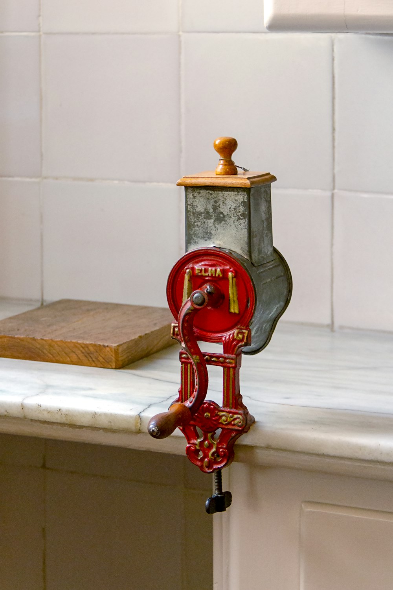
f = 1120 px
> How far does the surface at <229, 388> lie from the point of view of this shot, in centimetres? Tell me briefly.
The surface at <229, 388> has a depth from the camera of 109.3 cm.
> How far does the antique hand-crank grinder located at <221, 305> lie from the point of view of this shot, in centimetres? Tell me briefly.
The antique hand-crank grinder located at <221, 305> has a depth from the camera of 108.2 cm.
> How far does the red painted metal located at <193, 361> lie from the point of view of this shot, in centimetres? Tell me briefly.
The red painted metal located at <193, 361> has a depth from the camera of 108.8 cm.
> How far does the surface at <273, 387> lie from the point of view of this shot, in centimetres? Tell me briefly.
The surface at <273, 387> has a depth from the camera of 124.9 cm.
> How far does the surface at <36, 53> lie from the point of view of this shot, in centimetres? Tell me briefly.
The surface at <36, 53> has a depth from the camera of 160.1 cm.
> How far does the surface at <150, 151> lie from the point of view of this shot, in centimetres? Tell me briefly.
The surface at <150, 151> has a depth from the camera of 156.5 cm.
